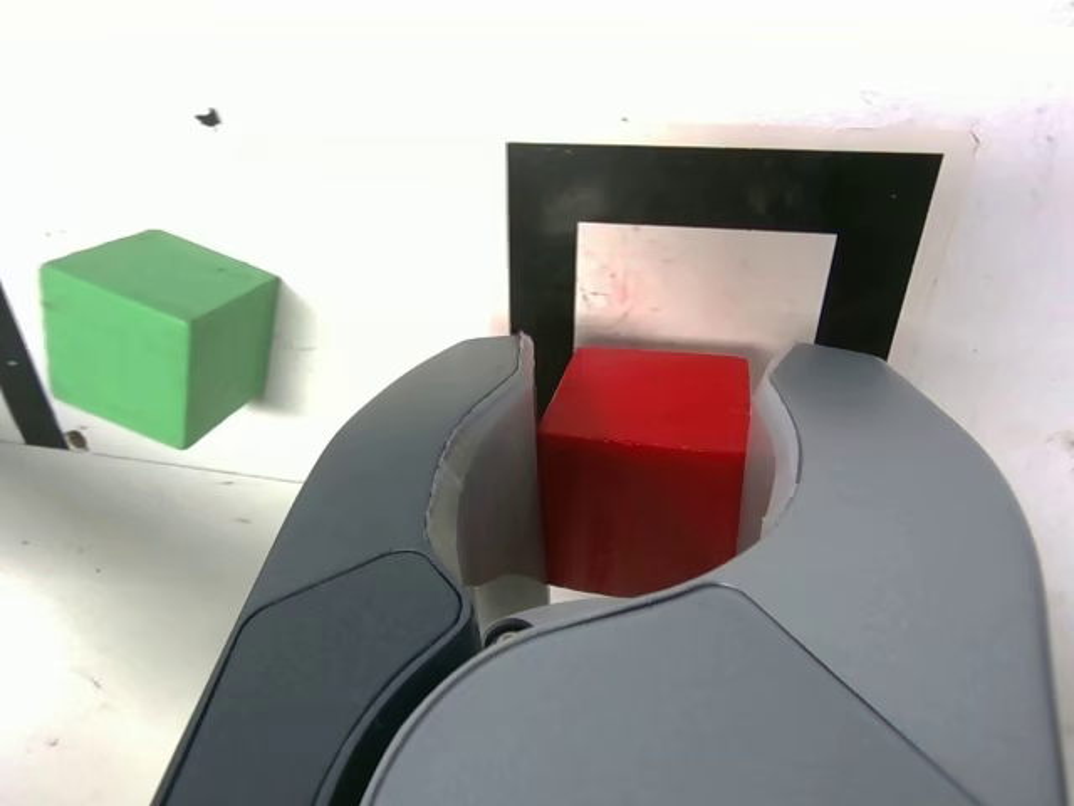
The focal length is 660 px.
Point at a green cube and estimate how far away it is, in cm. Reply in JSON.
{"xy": [158, 323], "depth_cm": 15.6}
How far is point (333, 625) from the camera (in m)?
0.07
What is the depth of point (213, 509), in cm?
24.0
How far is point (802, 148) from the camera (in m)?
0.15
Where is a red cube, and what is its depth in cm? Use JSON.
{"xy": [635, 512], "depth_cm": 12.8}
